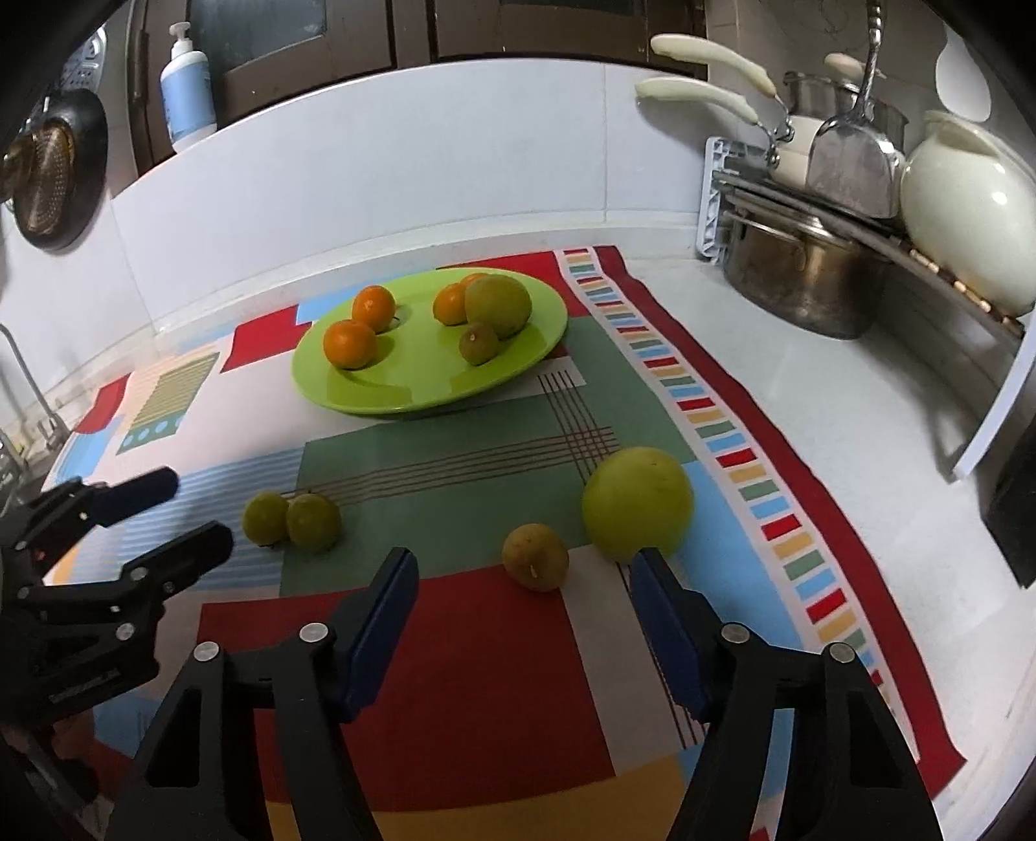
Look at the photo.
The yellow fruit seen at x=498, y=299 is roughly 50 mm across.
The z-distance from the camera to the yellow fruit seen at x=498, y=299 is 267 mm.
